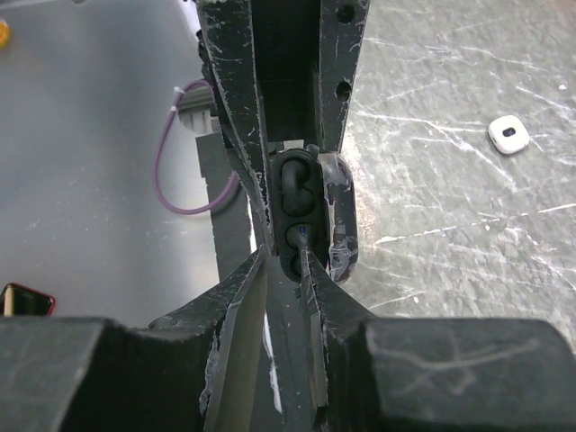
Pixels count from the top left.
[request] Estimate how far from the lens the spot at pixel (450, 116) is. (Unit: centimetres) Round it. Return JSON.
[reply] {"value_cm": 53}
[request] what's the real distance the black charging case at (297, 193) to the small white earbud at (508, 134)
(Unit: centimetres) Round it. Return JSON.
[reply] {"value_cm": 46}
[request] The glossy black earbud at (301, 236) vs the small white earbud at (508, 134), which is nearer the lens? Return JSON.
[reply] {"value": "glossy black earbud"}
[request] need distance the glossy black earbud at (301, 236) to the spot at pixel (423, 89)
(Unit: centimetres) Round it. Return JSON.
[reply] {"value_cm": 46}
